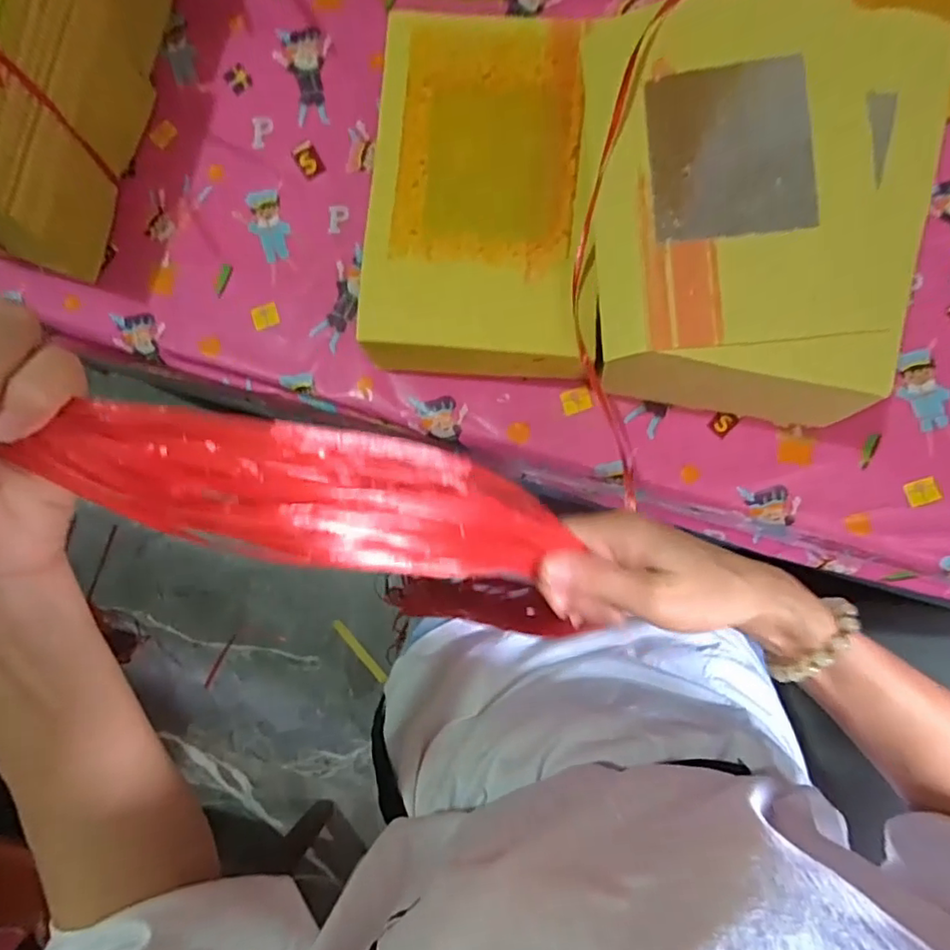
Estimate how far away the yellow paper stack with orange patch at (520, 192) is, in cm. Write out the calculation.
Edge pixels: (504, 16), (504, 376)
True span ≈ 25.2 cm
Span in the image = 376 − 16 = 360 px
Focal length ≈ 590 px
Distance from the camera = focal length × true span ÷ span in the image = 590 × 25.2 ÷ 360 = 41.3 cm
